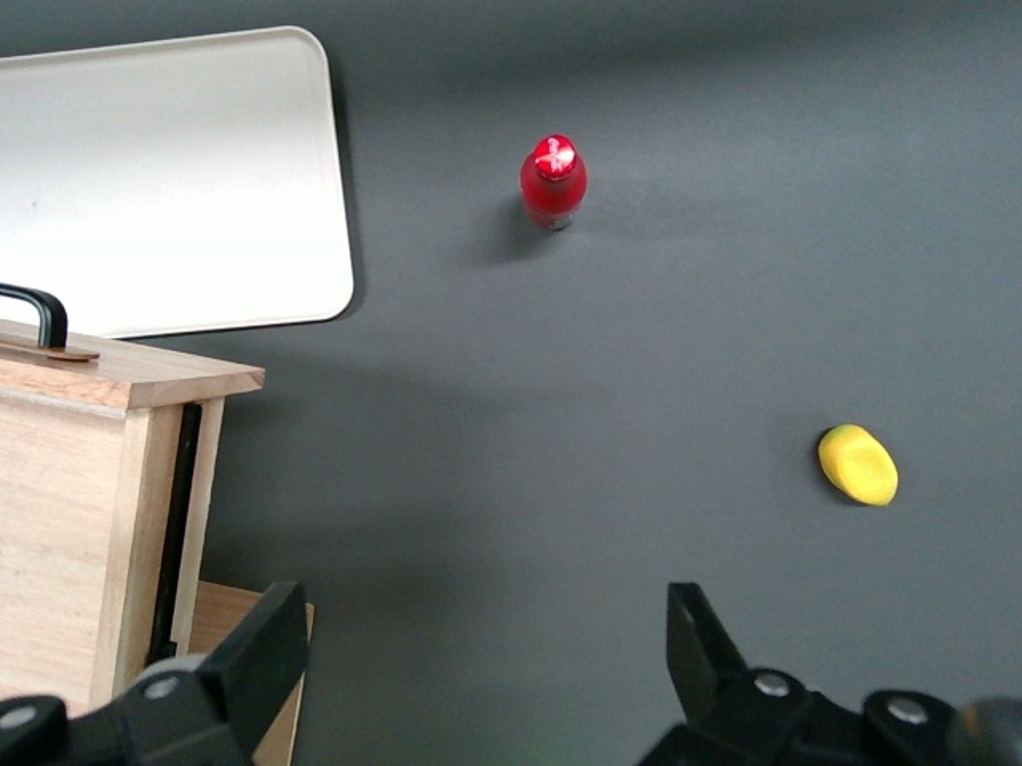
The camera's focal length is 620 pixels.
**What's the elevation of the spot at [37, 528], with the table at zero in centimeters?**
20.6 centimeters

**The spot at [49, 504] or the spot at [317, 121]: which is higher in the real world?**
The spot at [49, 504]

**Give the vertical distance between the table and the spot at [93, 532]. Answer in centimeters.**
20.7 centimeters

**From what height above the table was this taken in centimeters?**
60.5 centimeters

